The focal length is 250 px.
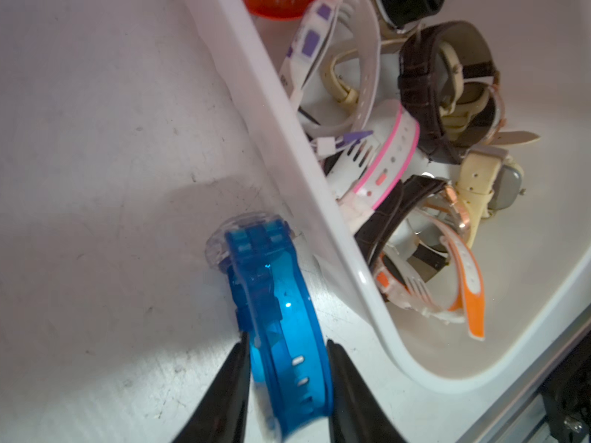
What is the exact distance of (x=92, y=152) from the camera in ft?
0.33

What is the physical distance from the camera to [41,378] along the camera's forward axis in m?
0.10

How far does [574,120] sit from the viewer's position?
145 millimetres

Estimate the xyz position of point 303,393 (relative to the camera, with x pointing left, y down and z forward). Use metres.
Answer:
(-0.002, 0.050, 0.078)

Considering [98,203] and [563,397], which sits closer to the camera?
[98,203]

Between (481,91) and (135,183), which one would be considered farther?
(481,91)

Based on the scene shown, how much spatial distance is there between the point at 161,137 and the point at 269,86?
0.07 metres

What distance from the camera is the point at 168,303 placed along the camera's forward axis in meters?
0.12

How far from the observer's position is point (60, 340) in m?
0.10

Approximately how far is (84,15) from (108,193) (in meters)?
0.07

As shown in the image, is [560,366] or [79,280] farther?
[560,366]

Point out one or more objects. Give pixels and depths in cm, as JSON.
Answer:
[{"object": "storage box", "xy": [313, 185], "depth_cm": 7.9}, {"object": "watch", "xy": [275, 306], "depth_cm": 8.2}]

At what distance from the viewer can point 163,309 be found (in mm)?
115

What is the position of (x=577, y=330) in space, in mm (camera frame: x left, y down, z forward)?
(-275, 100, 254)

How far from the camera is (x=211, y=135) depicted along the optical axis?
11.8 cm

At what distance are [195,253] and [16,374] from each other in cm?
8.1

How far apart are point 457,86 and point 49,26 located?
7.42 inches

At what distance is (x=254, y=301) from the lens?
3.24 inches
